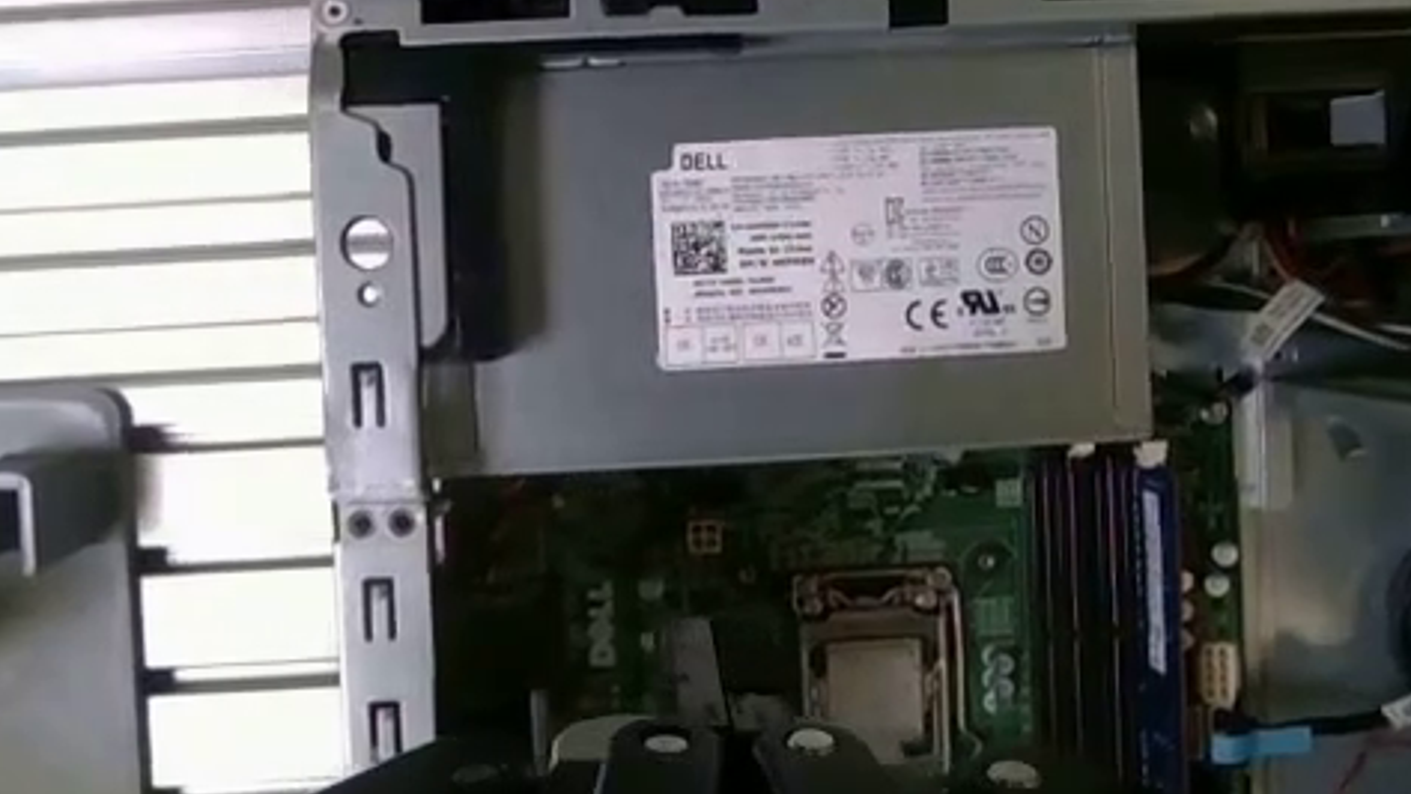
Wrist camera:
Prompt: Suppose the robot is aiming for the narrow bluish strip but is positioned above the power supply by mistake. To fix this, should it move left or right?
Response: right

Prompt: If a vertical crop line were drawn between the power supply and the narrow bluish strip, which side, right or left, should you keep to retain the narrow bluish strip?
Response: right

